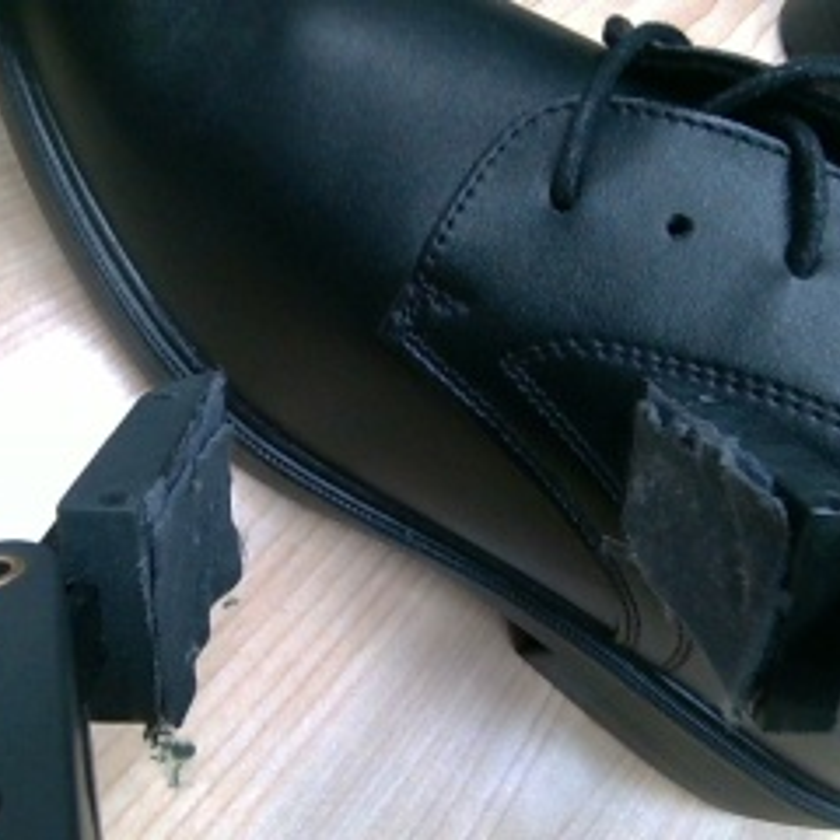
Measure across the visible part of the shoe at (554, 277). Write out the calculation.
True size ≈ 10.0 cm
Opposite edges: (365, 520), (727, 57)
Size in the image = √((727 - 365)² + (520 - 57)²) = 588 px
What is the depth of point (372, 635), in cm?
16.6
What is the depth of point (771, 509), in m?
0.07
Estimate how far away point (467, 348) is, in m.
0.12
